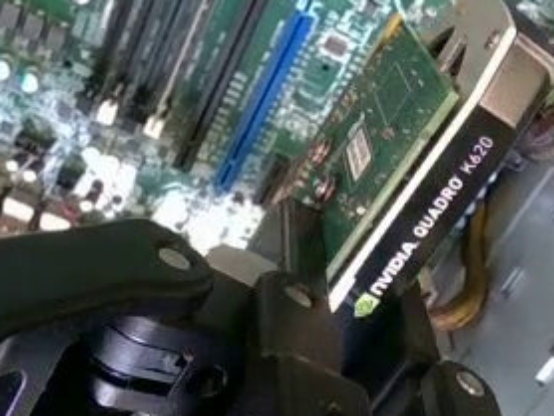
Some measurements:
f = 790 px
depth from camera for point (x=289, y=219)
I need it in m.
0.146 m
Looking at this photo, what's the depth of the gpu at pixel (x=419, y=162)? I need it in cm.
12.6 cm
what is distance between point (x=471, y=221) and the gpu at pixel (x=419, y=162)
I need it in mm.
260 mm
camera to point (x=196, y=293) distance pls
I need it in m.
0.108 m
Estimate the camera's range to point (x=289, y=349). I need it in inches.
4.1 in
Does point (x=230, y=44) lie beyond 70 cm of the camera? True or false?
false
